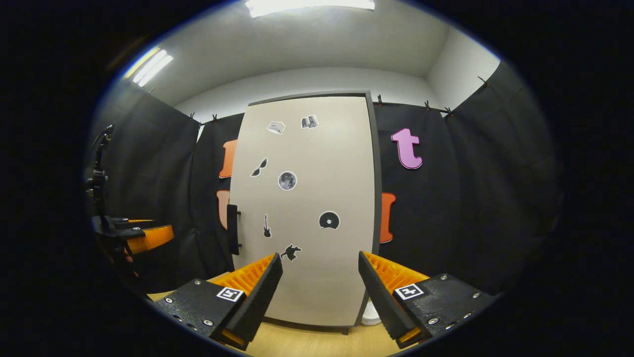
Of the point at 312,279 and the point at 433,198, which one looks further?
the point at 433,198

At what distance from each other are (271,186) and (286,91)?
150.2cm

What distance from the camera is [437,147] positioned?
834 mm

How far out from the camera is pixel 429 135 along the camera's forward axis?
89.7 centimetres

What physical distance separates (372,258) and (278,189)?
0.30m

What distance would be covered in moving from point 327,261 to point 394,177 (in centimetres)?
78.2

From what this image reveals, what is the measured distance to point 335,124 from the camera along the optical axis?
385 millimetres

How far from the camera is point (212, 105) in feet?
4.50

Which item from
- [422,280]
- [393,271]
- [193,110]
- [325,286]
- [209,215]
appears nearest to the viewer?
[422,280]

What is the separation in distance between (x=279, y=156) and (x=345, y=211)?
22.3 centimetres

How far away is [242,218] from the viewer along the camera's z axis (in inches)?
14.52

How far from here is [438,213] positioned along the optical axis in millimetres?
765

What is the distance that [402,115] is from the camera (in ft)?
3.24

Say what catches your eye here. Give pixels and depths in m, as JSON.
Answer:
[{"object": "tall pale-grey cabinet door", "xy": [307, 208], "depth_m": 0.357}]

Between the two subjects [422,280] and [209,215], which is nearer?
[422,280]

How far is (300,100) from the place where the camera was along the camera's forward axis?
0.41 m

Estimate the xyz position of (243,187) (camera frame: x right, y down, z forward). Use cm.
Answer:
(-19.6, 1.6, 38.4)

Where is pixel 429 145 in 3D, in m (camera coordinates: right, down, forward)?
(0.784, -0.294, 0.896)
